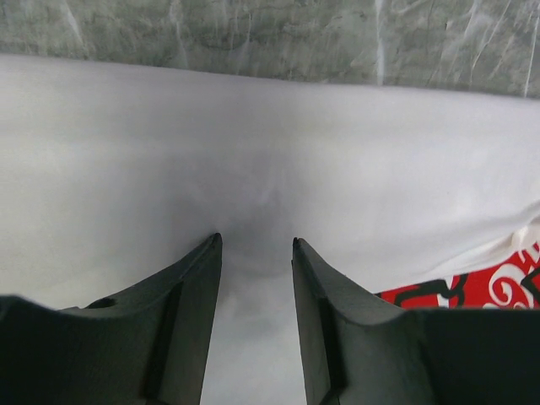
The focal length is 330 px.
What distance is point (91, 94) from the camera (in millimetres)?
118

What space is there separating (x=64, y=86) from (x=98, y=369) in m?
0.102

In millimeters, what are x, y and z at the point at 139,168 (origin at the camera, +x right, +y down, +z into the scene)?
(-52, -15, 132)

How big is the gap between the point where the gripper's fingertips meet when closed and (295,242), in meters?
0.019

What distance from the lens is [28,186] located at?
4.70 inches

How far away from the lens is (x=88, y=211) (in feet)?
0.425

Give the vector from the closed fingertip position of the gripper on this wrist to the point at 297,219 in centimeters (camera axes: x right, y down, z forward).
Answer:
(2.0, -1.0, 1.7)

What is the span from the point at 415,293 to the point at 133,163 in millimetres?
184

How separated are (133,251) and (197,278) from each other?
5.0 cm

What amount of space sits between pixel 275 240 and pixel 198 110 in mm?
71

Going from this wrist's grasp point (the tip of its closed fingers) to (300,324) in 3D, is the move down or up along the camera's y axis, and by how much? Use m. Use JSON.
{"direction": "down", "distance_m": 0.024}

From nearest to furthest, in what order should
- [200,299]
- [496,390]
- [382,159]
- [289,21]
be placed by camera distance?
[496,390], [200,299], [289,21], [382,159]

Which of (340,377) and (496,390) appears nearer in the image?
(496,390)

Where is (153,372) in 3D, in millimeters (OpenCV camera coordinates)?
(-24, 35, 68)

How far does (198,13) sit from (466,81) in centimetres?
14.5

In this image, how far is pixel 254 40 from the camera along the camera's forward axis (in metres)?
0.133

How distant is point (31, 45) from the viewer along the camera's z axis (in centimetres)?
10.8

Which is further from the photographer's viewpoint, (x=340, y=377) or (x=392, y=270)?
(x=392, y=270)

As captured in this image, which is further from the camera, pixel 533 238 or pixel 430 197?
pixel 533 238

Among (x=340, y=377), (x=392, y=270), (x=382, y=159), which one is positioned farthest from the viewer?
(x=392, y=270)

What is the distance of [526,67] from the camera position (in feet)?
0.630

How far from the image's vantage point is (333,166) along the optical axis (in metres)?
0.164

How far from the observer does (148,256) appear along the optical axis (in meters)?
0.144

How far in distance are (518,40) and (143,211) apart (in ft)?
0.719

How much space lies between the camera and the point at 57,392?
43 mm

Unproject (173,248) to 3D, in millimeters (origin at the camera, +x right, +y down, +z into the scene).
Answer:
(-42, 19, 147)

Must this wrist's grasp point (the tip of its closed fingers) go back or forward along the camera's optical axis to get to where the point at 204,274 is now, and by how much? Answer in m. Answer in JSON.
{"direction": "back", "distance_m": 0.033}
